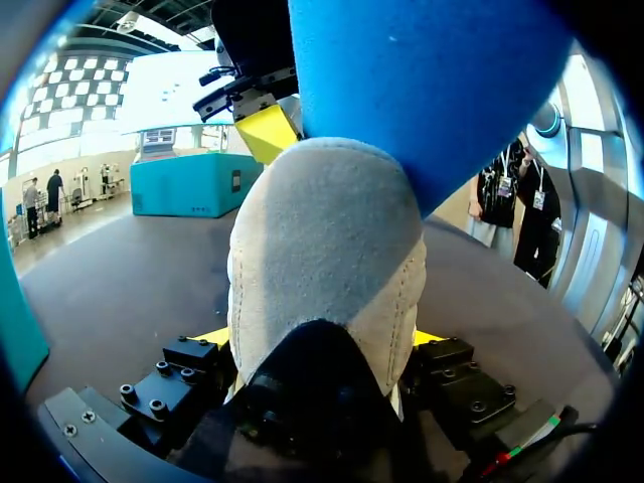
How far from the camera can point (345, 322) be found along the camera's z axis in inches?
2.59

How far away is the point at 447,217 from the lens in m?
2.077

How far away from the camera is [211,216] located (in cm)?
41.7

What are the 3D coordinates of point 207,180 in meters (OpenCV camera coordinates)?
(-0.234, -0.137, 0.385)

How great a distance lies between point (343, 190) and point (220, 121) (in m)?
1.631

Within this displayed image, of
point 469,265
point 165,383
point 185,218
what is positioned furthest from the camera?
point 185,218

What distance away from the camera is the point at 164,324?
130 millimetres

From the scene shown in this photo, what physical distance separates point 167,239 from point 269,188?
320 millimetres

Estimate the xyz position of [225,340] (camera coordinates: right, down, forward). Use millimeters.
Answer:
(-46, 46, 89)

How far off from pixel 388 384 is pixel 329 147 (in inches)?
3.66

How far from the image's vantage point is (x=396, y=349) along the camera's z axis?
7.1 cm

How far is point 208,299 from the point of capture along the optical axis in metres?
0.173

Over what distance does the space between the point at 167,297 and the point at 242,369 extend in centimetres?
14.8

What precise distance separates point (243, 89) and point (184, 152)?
3.026 metres

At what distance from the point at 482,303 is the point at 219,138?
3189 millimetres

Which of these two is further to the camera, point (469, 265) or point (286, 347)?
point (469, 265)

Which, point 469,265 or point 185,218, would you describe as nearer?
point 469,265

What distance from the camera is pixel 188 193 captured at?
395 mm

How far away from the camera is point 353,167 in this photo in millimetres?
67

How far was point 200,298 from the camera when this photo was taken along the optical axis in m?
0.173

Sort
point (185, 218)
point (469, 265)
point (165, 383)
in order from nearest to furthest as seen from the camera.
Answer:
point (165, 383)
point (469, 265)
point (185, 218)

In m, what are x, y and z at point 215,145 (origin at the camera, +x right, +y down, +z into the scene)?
(-1.481, -1.438, 2.523)

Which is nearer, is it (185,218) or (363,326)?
(363,326)
